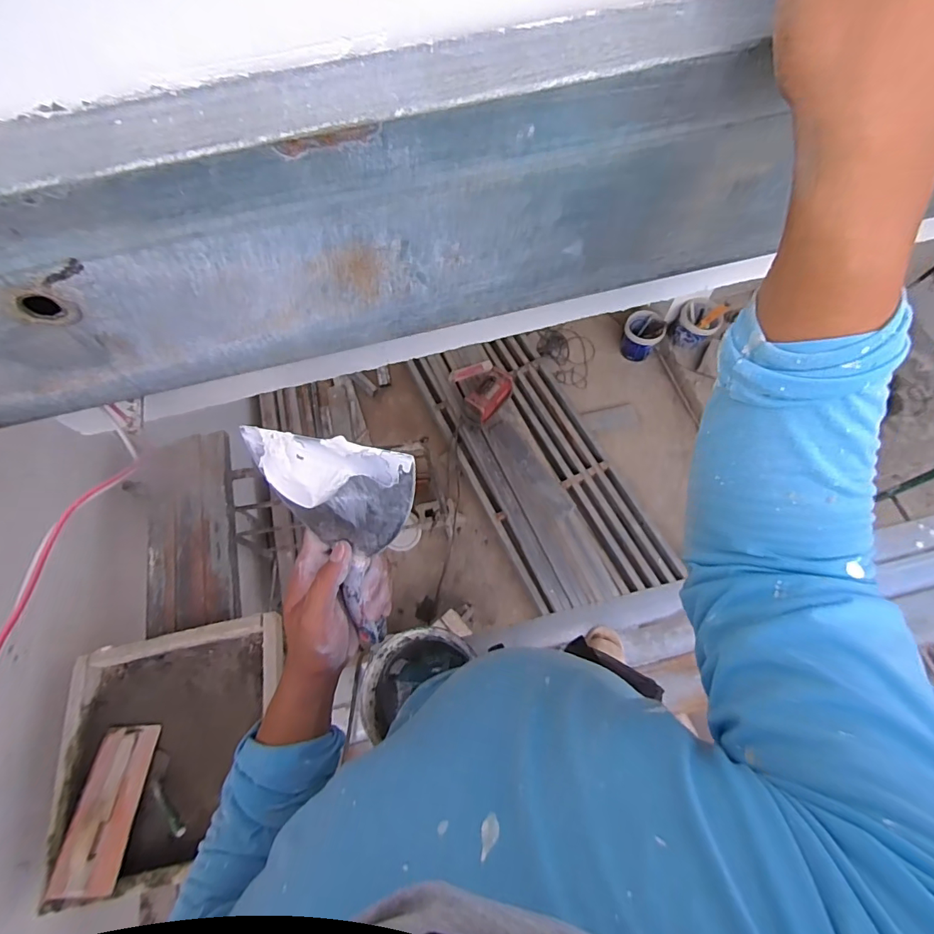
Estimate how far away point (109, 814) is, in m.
1.214
